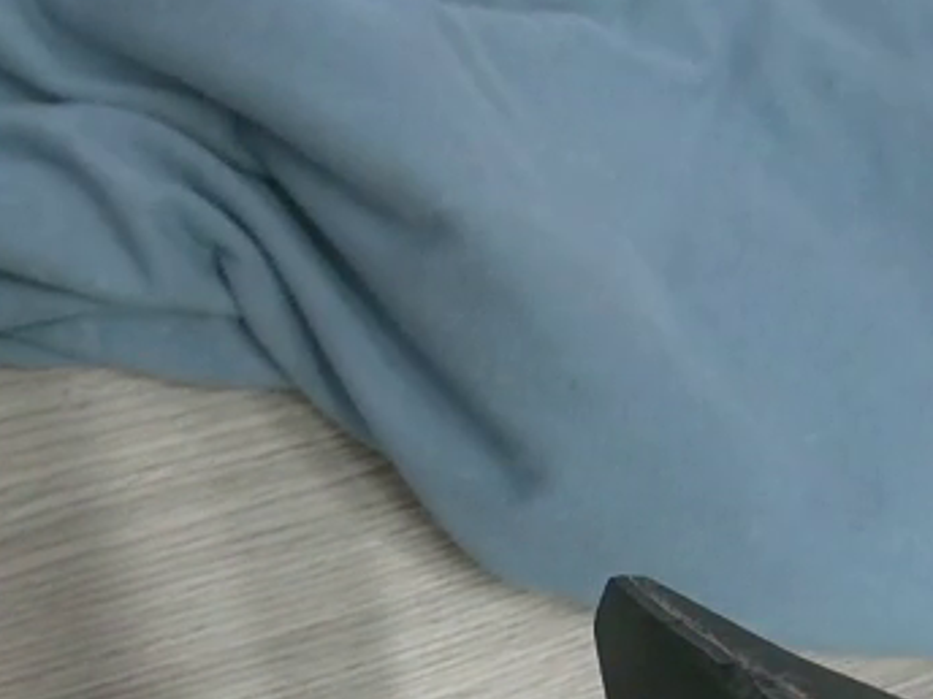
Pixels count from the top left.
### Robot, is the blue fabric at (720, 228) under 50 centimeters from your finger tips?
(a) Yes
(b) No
(a) Yes

